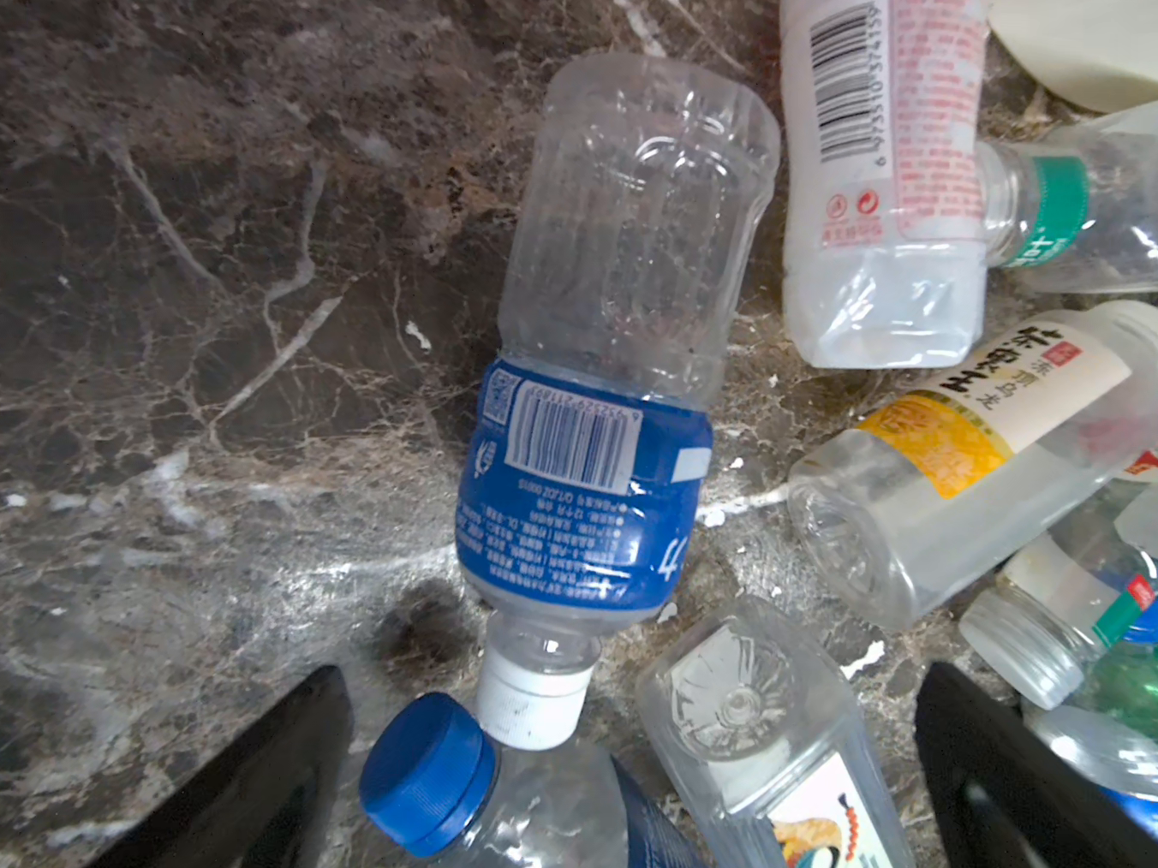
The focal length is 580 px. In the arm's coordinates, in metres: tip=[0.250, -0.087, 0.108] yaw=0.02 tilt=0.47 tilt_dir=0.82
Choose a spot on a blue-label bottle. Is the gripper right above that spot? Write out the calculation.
Blue-label bottle: at (587, 483)
Going straight down, the gripper lands at: (578, 589)
Offset right in the picture ≈ 0.003 m
Offset up in the picture ≈ 0.022 m
Picture right, in the arm's axes = (cos(yaw), sin(yaw)) = (cos(0.02), sin(0.02)) = (1.000, 0.020)
Picture up, in the arm's axes = (-sin(yaw), cos(yaw)) = (-0.020, 1.000)
Move = offset right * picture right + offset up * picture up = 0.003 * (1.000, 0.020) + 0.022 * (-0.020, 1.000) = (0.003, 0.022) m
Goal = tip + move = (0.250, -0.087) + (0.003, 0.022) = (0.253, -0.065) m
Distance to move = sqrt(0.003^2 + 0.022^2) = 0.022 m
Lined up (within 0.02 m)? 0.022 >= 0.02, so no
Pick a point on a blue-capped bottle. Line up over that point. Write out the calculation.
Blue-capped bottle: at (427, 774)
Going straight down, the gripper lands at: (578, 589)
Offset right in the picture ≈ -0.034 m
Offset up in the picture ≈ -0.050 m
Picture right, in the arm's axes = (cos(yaw), sin(yaw)) = (cos(0.02), sin(0.02)) = (1.000, 0.020)
Picture up, in the arm's axes = (-sin(yaw), cos(yaw)) = (-0.020, 1.000)
Move = offset right * picture right + offset up * picture up = -0.034 * (1.000, 0.020) + (-0.050) * (-0.020, 1.000) = (-0.033, -0.051) m
Goal = tip + move = (0.250, -0.087) + (-0.033, -0.051) = (0.217, -0.138) m
Distance to move = sqrt((-0.033)^2 + (-0.051)^2) = 0.061 m
Already lined up (within 0.02 m)? 0.061 >= 0.02, so no
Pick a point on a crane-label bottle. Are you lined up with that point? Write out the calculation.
Crane-label bottle: at (766, 750)
Going straight down, the gripper lands at: (578, 589)
Offset right in the picture ≈ 0.056 m
Offset up in the picture ≈ -0.059 m
Picture right, in the arm's axes = (cos(yaw), sin(yaw)) = (cos(0.02), sin(0.02)) = (1.000, 0.020)
Picture up, in the arm's axes = (-sin(yaw), cos(yaw)) = (-0.020, 1.000)
Move = offset right * picture right + offset up * picture up = 0.056 * (1.000, 0.020) + (-0.059) * (-0.020, 1.000) = (0.057, -0.058) m
Goal = tip + move = (0.250, -0.087) + (0.057, -0.058) = (0.307, -0.145) m
Distance to move = sqrt(0.057^2 + (-0.058)^2) = 0.081 m
Lined up (within 0.02 m)? 0.081 >= 0.02, so no
